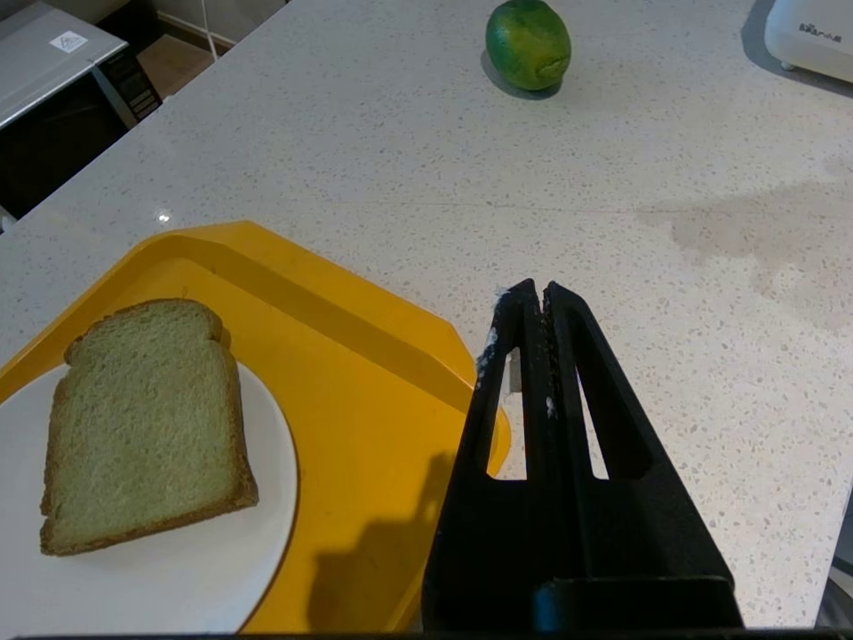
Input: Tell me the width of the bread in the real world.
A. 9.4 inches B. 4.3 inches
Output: B. 4.3 inches
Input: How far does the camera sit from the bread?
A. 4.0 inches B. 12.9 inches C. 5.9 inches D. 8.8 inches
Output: B. 12.9 inches
